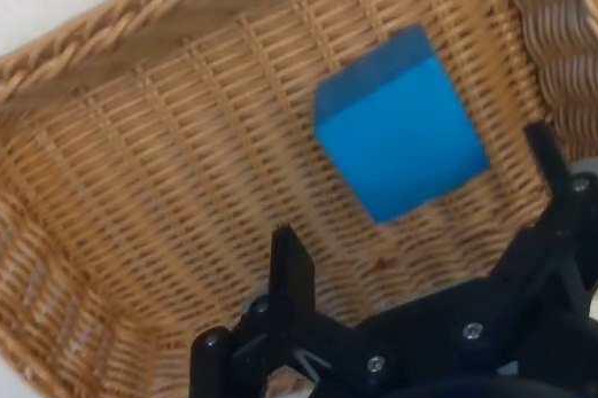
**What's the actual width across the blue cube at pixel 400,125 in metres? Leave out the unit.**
0.051

